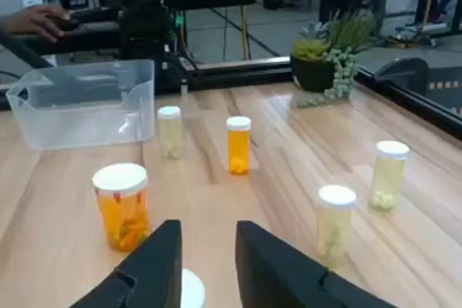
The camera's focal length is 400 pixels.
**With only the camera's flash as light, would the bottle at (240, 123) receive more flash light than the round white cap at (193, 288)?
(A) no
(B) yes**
A

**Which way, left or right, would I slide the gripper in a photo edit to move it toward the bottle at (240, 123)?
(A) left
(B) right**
B

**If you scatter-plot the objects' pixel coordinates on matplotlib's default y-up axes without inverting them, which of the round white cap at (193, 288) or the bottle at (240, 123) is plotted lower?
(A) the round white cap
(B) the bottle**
B

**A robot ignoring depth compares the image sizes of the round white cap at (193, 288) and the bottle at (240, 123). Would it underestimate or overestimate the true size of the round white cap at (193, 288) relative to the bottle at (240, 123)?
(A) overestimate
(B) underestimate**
A

